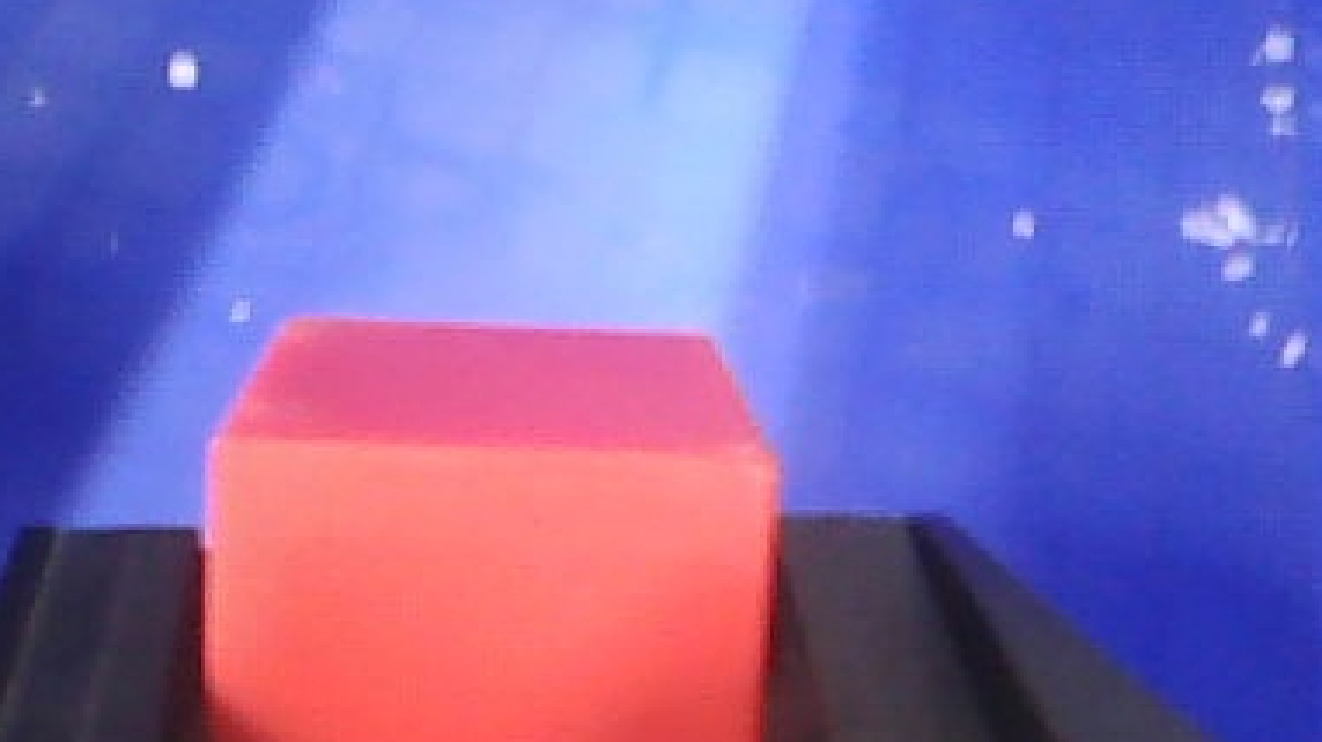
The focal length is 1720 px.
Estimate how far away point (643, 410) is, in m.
0.110
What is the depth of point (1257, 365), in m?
0.371
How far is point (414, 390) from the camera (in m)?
0.114
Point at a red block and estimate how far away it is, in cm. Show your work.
Position in the image: (490, 542)
Endpoints: (207, 635), (761, 658)
Size in pixels = √((761 - 207)² + (658 - 635)²) = 554 px
Actual size ≈ 3.3 cm
Distance from the camera = focal length · actual size / size in pixels = 1720 · 3.3 / 554 = 10.2 cm
